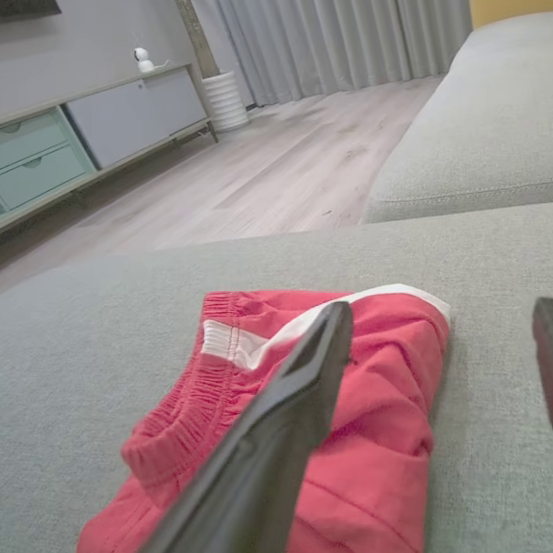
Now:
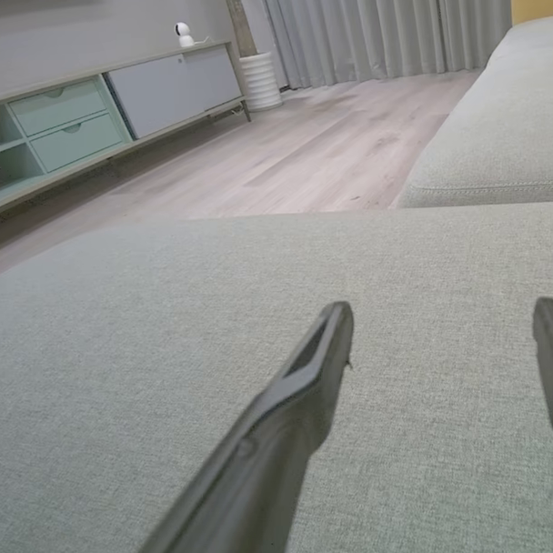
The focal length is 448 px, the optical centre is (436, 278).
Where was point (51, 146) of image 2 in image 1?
[12, 183]
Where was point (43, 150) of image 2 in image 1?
[3, 187]
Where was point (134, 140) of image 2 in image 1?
[98, 170]
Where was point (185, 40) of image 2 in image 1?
[144, 65]
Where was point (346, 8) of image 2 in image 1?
[307, 22]
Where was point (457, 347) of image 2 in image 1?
hidden
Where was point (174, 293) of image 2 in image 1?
[122, 333]
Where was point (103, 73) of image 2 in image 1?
[61, 104]
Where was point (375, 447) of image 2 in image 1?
hidden
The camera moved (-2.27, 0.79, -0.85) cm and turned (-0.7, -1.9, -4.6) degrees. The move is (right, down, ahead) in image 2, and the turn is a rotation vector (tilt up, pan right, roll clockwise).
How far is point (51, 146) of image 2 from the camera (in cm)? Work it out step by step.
In image 1: (12, 183)
Lens distortion: too large to triangulate
Depth: about 179.4 cm
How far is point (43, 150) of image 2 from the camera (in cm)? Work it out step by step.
In image 1: (3, 187)
Lens distortion: too large to triangulate
Depth: about 176.3 cm
